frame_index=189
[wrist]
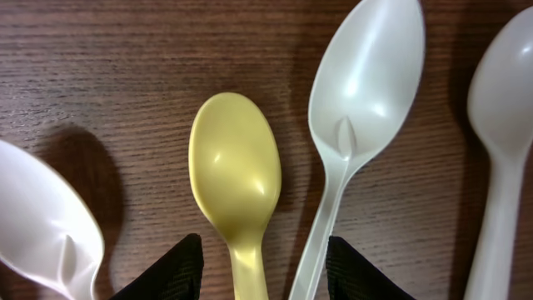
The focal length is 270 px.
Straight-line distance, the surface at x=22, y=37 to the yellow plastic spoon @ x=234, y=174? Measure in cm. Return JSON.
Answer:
{"answer_cm": 8.4}
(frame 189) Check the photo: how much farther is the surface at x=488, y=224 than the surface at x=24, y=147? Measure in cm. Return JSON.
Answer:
{"answer_cm": 2.6}
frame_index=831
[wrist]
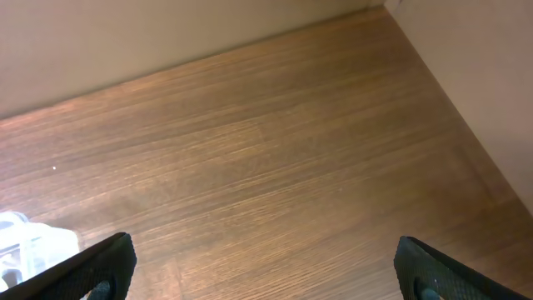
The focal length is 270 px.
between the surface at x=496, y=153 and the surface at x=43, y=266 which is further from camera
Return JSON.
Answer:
{"answer": "surface at x=496, y=153"}
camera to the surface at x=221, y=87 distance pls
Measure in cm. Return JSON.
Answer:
{"answer_cm": 43.7}
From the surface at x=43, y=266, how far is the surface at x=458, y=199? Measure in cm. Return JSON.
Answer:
{"answer_cm": 56.8}
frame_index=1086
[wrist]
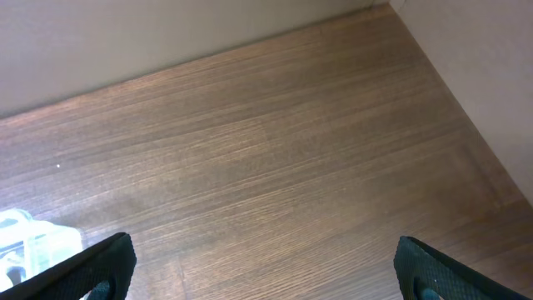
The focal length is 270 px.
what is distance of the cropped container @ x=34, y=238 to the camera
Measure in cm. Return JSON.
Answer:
{"answer_cm": 34.9}
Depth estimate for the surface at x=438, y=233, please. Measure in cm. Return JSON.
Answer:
{"answer_cm": 37.0}
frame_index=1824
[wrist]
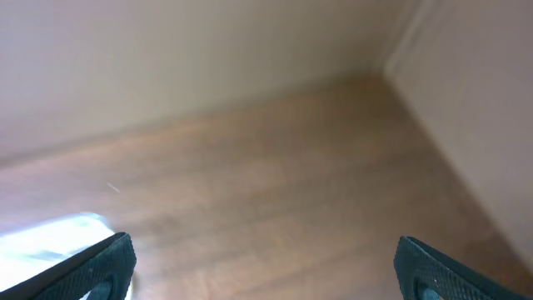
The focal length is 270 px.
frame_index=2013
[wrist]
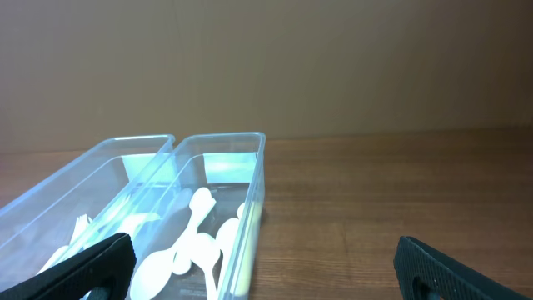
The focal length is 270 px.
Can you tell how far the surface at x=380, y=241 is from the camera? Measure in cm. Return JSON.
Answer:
{"answer_cm": 33.1}
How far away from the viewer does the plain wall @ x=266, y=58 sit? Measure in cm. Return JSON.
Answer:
{"answer_cm": 55.8}
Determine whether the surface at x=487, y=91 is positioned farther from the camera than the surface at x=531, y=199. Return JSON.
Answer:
{"answer": true}
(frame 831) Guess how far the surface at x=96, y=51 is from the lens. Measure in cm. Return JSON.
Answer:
{"answer_cm": 36.7}
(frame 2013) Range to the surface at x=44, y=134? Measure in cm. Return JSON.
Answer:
{"answer_cm": 69.5}
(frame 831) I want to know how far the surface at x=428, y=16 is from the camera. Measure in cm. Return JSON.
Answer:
{"answer_cm": 43.3}
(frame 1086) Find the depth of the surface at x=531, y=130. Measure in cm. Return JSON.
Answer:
{"answer_cm": 35.9}
